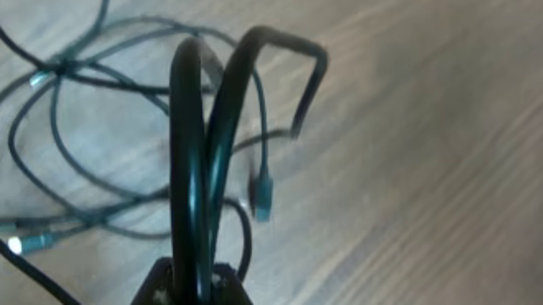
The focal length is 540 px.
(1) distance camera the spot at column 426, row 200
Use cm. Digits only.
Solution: 49.3
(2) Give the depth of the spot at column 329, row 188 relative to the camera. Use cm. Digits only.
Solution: 46.3
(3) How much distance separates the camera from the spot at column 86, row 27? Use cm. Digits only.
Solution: 40.6
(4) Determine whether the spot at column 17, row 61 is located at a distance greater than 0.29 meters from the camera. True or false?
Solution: True.
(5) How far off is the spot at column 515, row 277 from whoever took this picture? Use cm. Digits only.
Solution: 51.6
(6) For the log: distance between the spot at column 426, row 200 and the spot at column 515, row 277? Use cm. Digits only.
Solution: 10.8
